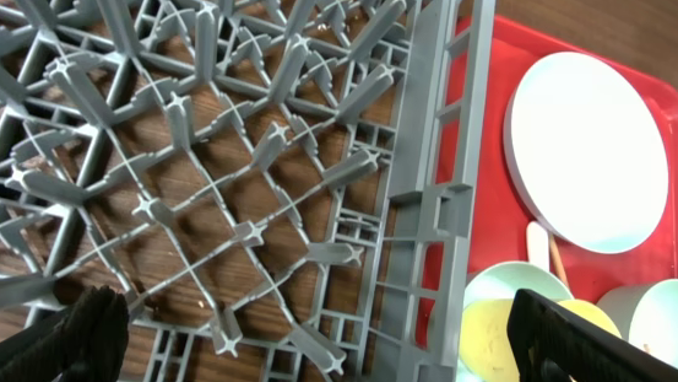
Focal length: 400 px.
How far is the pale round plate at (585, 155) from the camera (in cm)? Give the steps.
Actual size ≈ 18.2 cm
Edges: (539, 61), (632, 248)
Size in pixels = √((632 − 539)² + (248 − 61)²) = 209 px
Depth = focal length × actual size ÷ size in pixels = 400 × 18.2 ÷ 209 = 34.8 cm
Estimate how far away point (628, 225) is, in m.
0.36
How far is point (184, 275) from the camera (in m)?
0.26
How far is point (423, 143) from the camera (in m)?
0.27
